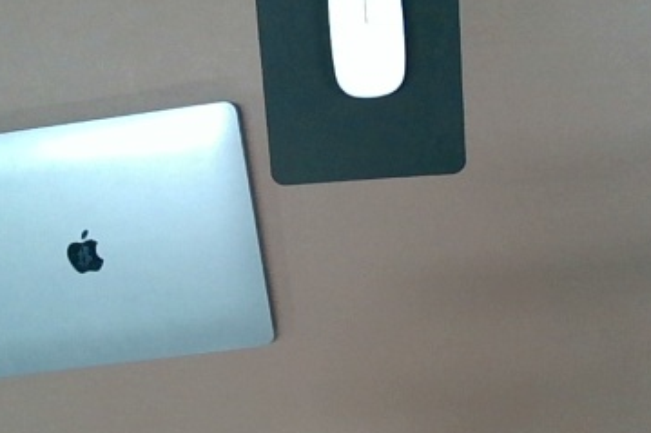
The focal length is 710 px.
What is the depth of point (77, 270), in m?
0.610
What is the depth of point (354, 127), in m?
0.589
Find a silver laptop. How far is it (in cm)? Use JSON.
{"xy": [86, 243], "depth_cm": 60.5}
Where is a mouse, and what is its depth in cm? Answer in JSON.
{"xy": [367, 24], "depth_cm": 55.1}
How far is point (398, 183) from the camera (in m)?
0.599
